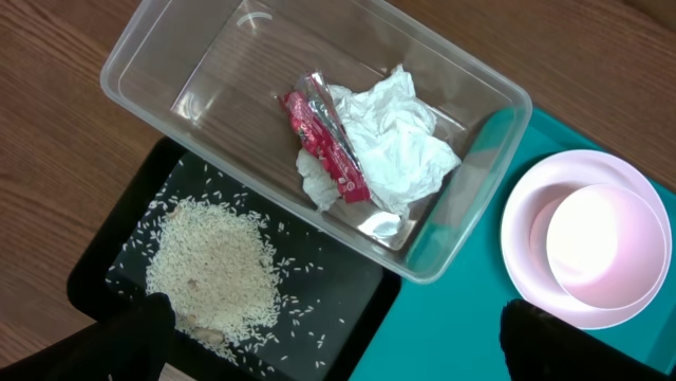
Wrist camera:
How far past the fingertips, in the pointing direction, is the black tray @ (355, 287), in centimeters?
~21.0 cm
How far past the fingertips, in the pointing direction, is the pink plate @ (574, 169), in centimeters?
~27.5 cm
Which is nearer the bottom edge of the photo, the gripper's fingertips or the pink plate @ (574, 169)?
the gripper's fingertips
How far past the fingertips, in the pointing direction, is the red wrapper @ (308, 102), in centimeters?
~25.6 cm
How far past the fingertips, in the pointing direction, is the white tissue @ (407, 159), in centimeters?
~25.6 cm
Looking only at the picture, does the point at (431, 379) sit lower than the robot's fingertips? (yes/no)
yes
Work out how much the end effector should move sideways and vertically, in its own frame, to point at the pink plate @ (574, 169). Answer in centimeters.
right: 25.7 cm and down: 7.0 cm
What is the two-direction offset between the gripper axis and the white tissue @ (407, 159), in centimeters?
right: 6.8 cm and down: 5.2 cm
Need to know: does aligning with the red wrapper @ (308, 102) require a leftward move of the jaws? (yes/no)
yes
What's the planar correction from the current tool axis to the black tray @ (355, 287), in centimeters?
right: 1.7 cm and down: 17.8 cm
